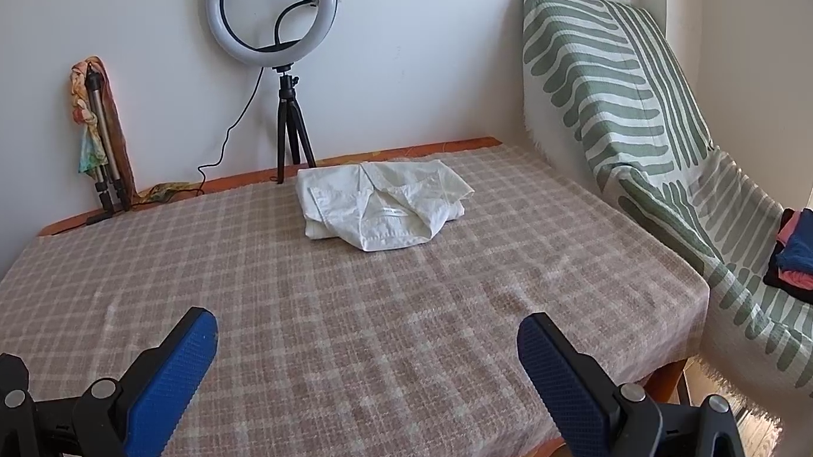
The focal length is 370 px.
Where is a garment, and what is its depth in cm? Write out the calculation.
Location: (385, 205)
Edge pixels: (302, 209), (463, 204)
Apparent span = sqrt((463 - 302)^2 + (209 - 204)^2) = 161 px
Actual span: about 23.1 cm
Depth = focal length * actual span / apparent span = 370 * 23.1 / 161 = 53.1 cm
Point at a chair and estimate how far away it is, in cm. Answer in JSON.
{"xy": [630, 90], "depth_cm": 65.7}
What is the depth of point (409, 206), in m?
0.528
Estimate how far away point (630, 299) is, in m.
0.349
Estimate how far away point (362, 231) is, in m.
0.490
